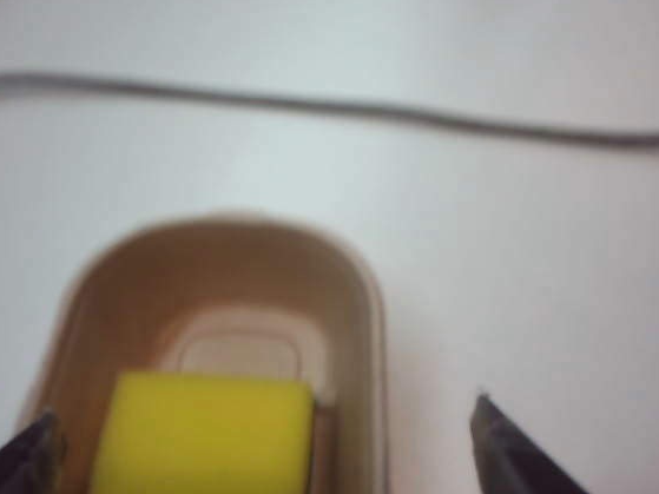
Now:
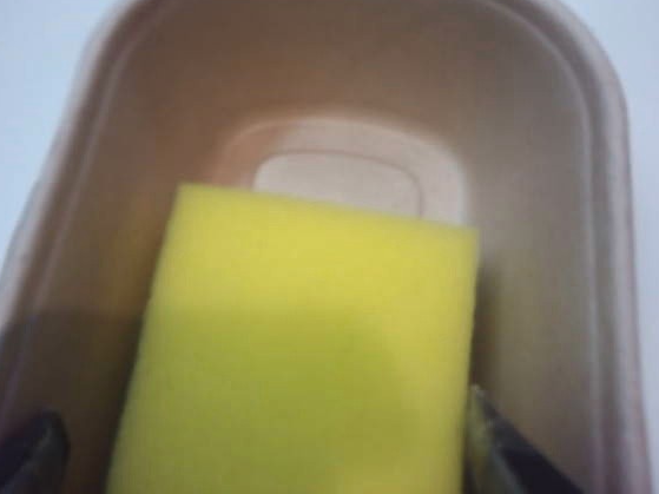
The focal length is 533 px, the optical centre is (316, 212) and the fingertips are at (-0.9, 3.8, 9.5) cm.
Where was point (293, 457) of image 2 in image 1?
out of view
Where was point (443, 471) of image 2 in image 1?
out of view
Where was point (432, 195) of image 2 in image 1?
[305, 355]
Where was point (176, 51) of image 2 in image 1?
[123, 286]
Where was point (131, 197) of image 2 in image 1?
[95, 383]
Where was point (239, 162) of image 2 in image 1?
[171, 346]
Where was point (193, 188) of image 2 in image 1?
[129, 373]
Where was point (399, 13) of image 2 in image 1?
[259, 250]
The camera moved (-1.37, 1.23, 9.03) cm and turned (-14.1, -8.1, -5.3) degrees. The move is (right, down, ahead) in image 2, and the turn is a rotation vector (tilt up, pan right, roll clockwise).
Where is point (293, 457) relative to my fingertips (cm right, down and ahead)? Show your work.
Same point in image 1: out of view, so can't triangulate
Estimated depth ≈ 9.9 cm
Right of the camera = (x − centre x) × depth ÷ focal length = (293 − 316) × 9.9 ÷ 533 = -0.4 cm
Down from the camera = (y − centre y) × depth ÷ focal length = (457 − 212) × 9.9 ÷ 533 = 4.6 cm
Offset = (right, down, depth) − fingertips = (-0.4, 4.6, 9.9) − (-0.9, 3.8, 9.5) = (0.5, 0.8, 0.4) cm
Between the fingers? yes
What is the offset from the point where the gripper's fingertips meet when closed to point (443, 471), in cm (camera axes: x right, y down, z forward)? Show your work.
Same point in image 1: out of view, so can't triangulate
Estimated depth ≈ 9.6 cm
Right of the camera = (x − centre x) × depth ÷ focal length = (443 − 316) × 9.6 ÷ 533 = 2.3 cm
Down from the camera = (y − centre y) × depth ÷ focal length = (471 − 212) × 9.6 ÷ 533 = 4.7 cm
Offset = (right, down, depth) − fingertips = (2.3, 4.7, 9.6) − (-0.9, 3.8, 9.5) = (3.2, 0.9, 0.1) cm
Between the fingers? maybe
